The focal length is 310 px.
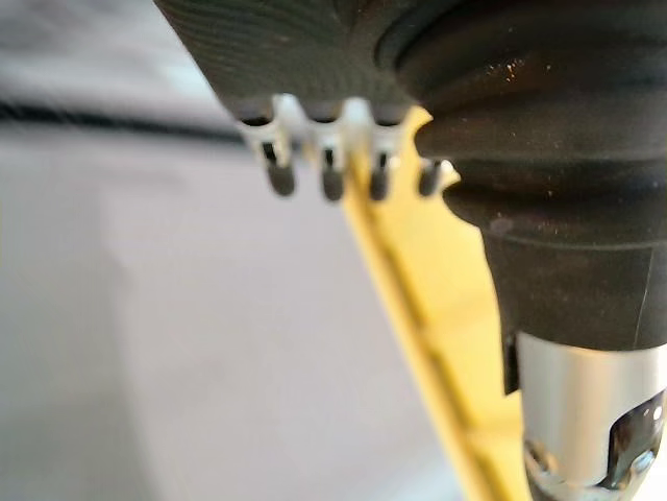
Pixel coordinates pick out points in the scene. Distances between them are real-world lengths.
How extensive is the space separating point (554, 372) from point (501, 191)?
0.132ft

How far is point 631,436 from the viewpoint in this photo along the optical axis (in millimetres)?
69

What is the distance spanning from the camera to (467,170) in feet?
0.23

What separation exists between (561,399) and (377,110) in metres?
0.10

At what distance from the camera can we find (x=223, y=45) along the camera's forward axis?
0.250ft

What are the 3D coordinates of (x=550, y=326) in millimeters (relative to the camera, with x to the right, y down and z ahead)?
(41, 13, 63)

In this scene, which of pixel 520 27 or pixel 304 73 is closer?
pixel 520 27

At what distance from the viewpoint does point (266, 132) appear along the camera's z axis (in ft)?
0.44

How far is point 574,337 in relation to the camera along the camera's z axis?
0.202 feet

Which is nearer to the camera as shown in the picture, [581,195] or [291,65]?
[581,195]

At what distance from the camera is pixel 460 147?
0.210 feet

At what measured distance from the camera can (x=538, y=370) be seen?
70 mm

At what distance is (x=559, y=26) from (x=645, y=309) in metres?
0.05

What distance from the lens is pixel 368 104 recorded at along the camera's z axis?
0.344 feet

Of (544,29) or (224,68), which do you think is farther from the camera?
(224,68)

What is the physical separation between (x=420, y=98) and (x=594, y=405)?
75 mm

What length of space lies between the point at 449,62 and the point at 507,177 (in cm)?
2.4

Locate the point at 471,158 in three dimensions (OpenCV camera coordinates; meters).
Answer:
(0.026, -0.021, 0.065)

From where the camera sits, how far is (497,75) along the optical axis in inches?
2.11

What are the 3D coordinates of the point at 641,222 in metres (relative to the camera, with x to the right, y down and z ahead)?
(0.047, -0.006, 0.050)
